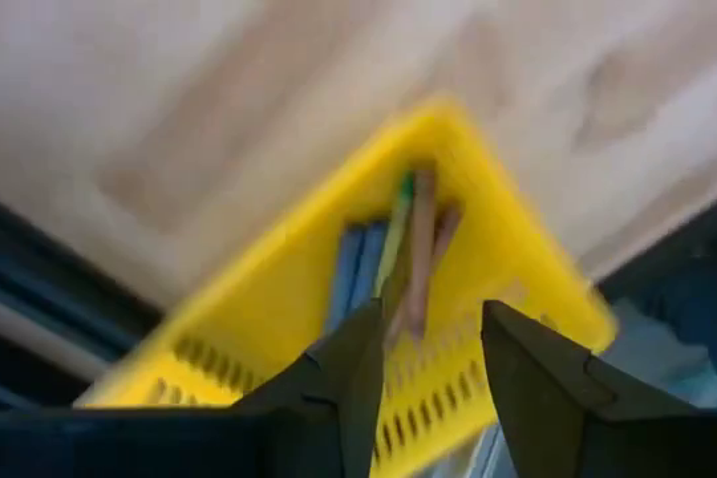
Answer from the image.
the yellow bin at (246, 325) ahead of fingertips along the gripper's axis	7.3cm
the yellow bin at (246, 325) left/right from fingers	left: 7.8cm
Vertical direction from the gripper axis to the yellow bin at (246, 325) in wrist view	down
